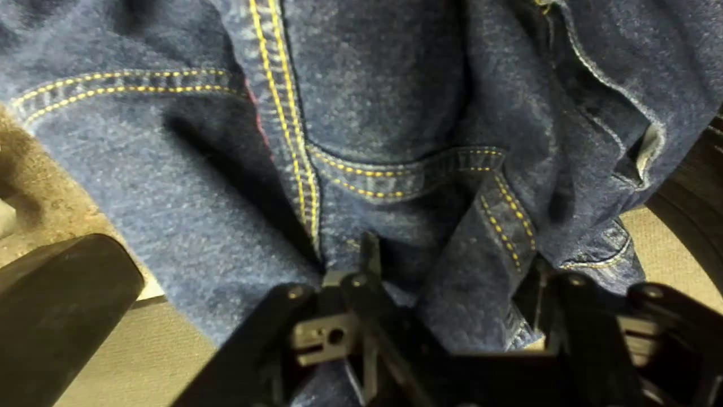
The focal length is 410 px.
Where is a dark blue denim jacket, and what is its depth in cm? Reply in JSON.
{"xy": [267, 128], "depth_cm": 14.1}
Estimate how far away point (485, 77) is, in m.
0.136
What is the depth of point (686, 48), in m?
0.176
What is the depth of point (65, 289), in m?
0.884
